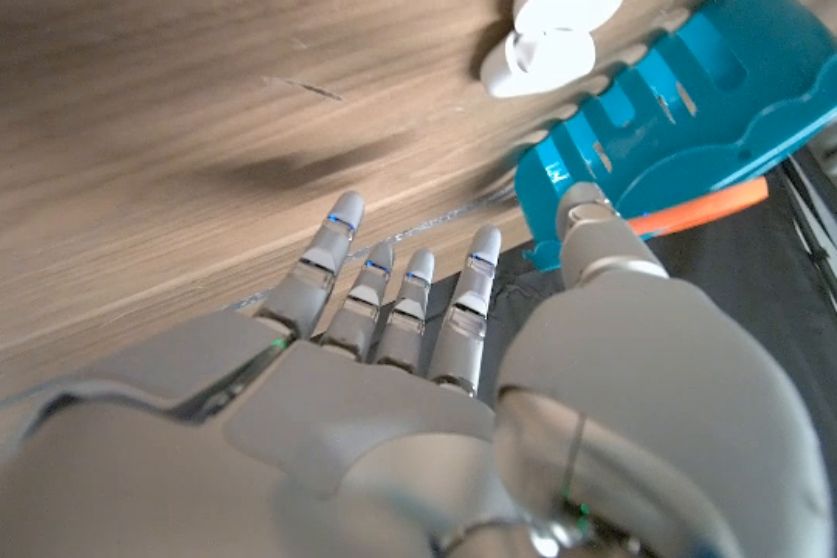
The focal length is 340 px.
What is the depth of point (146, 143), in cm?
14.2
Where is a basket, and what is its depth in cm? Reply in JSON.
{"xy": [710, 109], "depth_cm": 20.7}
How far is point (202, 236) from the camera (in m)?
0.21
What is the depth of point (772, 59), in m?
0.19
